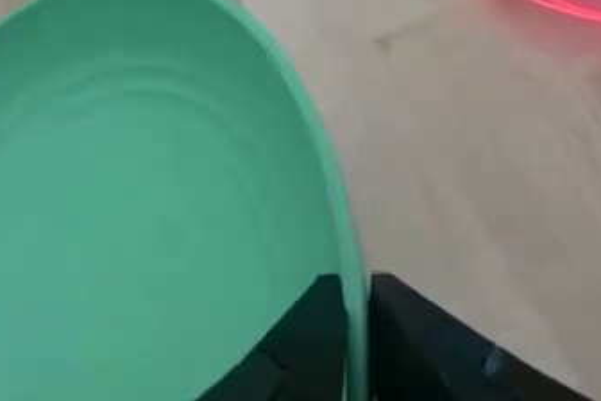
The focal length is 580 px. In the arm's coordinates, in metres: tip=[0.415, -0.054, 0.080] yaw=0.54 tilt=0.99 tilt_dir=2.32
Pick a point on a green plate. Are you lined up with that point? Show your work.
Green plate: at (90, 222)
Where the gripper would land if lowered straight down: (353, 294)
Gap right in the picture ~ -0.086 m
Gap up in the picture ~ 0.046 m
Picture right, in the arm's axes = (cos(yaw), sin(yaw)) = (cos(0.54), sin(0.54)) = (0.858, 0.514)
Picture up, in the arm's axes = (-sin(yaw), cos(yaw)) = (-0.514, 0.858)
Move = gap right * picture right + gap up * picture up = -0.086 * (0.858, 0.514) + 0.046 * (-0.514, 0.858) = (-0.097, -0.005) m
New position = tip + move = (0.415, -0.054) + (-0.097, -0.005) = (0.318, -0.059) m
Length of the move = sqrt((-0.097)**2 + (-0.005)**2) = 0.097 m
Lined up (within 0.02 m)? 0.097 >= 0.02, so no
